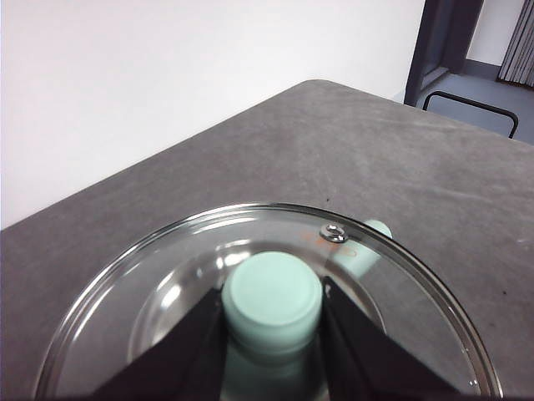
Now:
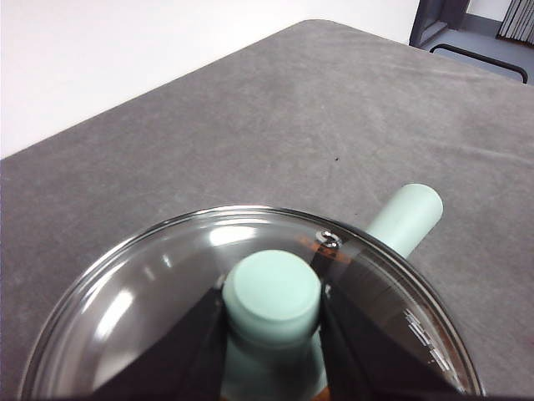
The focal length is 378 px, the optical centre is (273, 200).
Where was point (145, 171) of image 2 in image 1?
[172, 210]
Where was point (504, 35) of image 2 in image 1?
[503, 78]
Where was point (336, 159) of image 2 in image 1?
[327, 200]
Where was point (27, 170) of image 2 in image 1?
[79, 209]
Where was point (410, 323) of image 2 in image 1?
hidden
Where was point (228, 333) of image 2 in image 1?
on the gripper
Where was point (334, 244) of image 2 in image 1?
moved
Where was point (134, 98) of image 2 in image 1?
[163, 150]
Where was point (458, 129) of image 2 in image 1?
[432, 174]
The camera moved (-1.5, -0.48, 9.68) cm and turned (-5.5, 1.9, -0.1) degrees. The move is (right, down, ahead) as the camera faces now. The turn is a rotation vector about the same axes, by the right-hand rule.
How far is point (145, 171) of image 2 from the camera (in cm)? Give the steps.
Same point in image 1: (172, 210)
Lens distortion: small
Without the rotation = (172, 210) rotated by (5.5, -1.9, 0.1) degrees = (158, 173)
Shift in x = 158 - 145 = 13 px
Pixels from centre = 158 - 273 = -115 px
Depth = (focal length * move right - pixels from centre * move ahead) / shift = (378 * (-1.5) - (-115) * 9.68) / 13 = (-567 - (-1113.2)) / 13 = 546.2 / 13 = 42.0 cm
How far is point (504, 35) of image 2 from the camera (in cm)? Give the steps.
Same point in image 1: (503, 78)
Lens distortion: small
Without the rotation = (503, 78) rotated by (5.5, -1.9, 0.1) degrees = (494, 40)
Shift in x = 494 - 504 = -10 px
Pixels from centre = 494 - 273 = 221 px
Depth = (focal length * move right - pixels from centre * move ahead) / shift = (378 * (-1.5) - 221 * 9.68) / (-10) = (-567 - 2139.28) / (-10) = -2706.28 / (-10) = 270.6 cm
